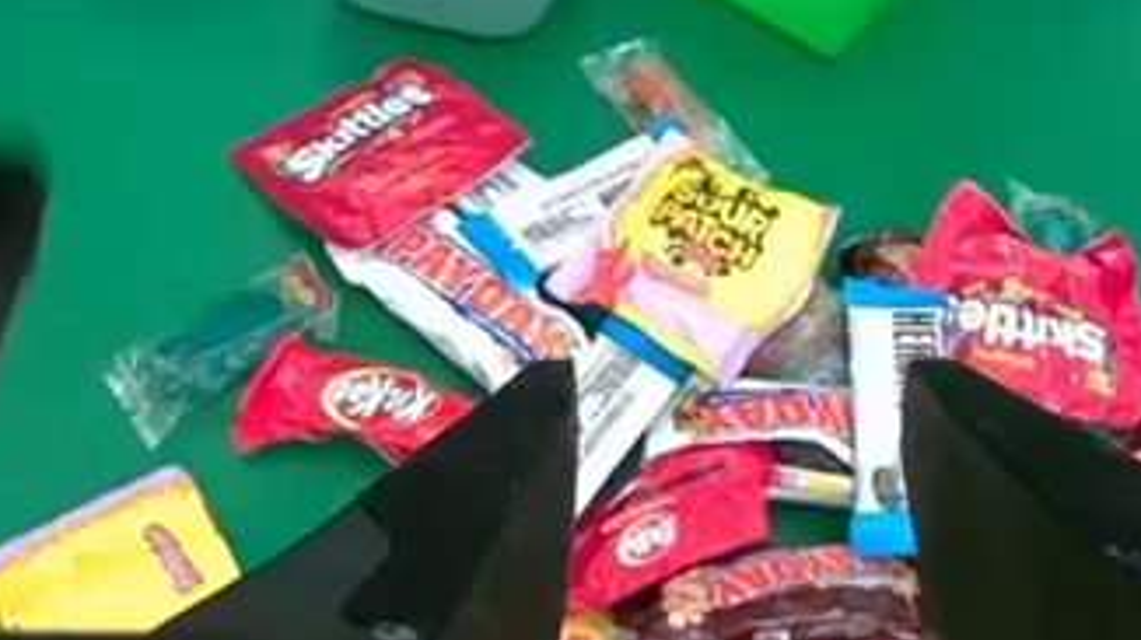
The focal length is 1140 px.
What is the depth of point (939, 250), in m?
0.386
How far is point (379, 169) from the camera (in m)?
0.395
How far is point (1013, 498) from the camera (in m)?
0.078
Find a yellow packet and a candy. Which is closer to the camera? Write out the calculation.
Yellow packet: pixel (120, 561), depth: about 31.6 cm
Candy: pixel (400, 141), depth: about 40.4 cm
Depths: 31.6 < 40.4
Answer: yellow packet
